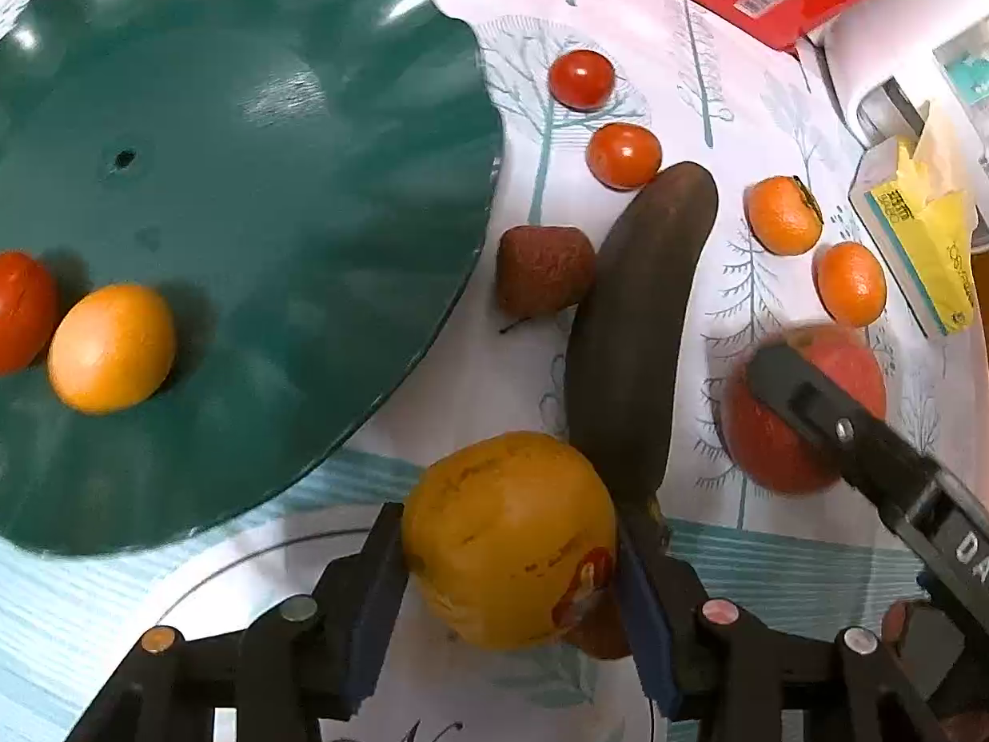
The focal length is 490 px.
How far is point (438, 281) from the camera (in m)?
0.123
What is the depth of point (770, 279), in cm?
20.8
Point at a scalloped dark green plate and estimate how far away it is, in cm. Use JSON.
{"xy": [225, 91], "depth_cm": 12.6}
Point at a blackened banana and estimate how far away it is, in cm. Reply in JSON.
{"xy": [634, 331], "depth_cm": 13.8}
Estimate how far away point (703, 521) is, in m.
0.171
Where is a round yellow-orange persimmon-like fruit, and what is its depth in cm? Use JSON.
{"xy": [510, 540], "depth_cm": 8.9}
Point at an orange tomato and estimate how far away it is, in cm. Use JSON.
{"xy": [109, 347], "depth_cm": 8.5}
